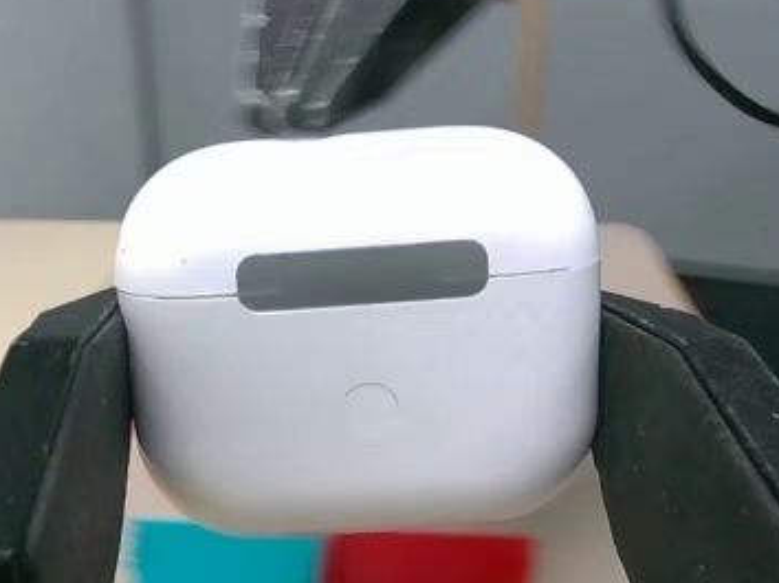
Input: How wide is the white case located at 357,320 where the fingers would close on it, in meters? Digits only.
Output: 0.049
